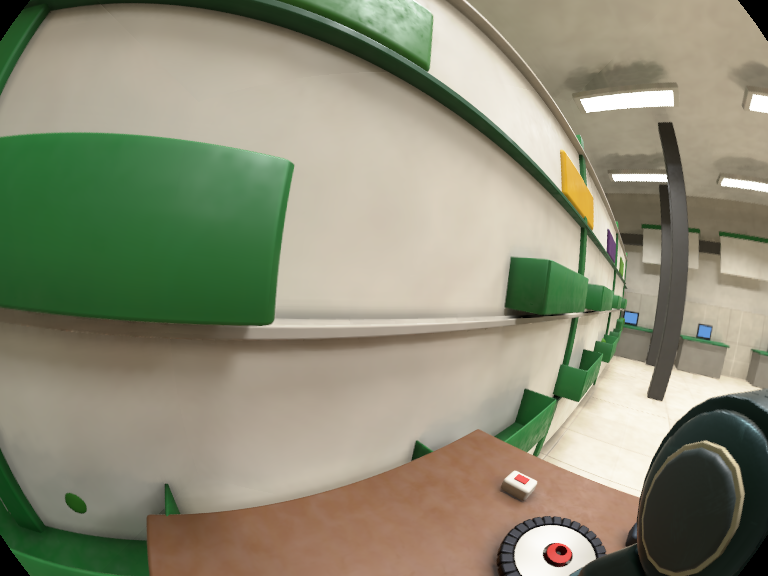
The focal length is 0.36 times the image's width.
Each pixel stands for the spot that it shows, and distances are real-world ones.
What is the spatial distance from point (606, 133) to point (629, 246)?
12.054 feet

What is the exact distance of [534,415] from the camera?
1089 millimetres

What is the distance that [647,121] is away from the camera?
96.23 inches

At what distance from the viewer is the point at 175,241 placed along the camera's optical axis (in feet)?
0.66

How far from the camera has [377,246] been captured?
21.84 inches

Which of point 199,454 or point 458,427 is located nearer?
point 199,454

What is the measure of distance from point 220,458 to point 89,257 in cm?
43.7

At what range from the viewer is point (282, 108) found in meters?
0.40

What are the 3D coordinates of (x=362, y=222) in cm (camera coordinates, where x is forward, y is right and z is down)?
(52.7, -4.2, -12.8)

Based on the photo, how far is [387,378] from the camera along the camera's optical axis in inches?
24.23

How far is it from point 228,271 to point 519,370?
1.18m

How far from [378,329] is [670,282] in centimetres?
439.5

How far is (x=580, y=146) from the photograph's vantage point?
4.432 ft

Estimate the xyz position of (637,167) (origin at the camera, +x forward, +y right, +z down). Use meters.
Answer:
(3.889, 5.724, -2.721)

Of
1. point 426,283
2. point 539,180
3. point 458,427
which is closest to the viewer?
point 426,283

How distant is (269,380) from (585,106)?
14.854ft

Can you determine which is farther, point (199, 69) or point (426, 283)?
point (426, 283)

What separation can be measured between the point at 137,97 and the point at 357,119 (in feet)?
1.40

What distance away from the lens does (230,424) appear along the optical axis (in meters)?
0.41

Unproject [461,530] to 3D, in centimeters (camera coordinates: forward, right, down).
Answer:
(35.7, 14.5, 45.2)

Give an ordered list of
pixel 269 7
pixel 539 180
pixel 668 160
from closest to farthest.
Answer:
pixel 269 7, pixel 539 180, pixel 668 160

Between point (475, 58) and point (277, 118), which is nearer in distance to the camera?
point (277, 118)

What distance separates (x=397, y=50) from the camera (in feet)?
1.60
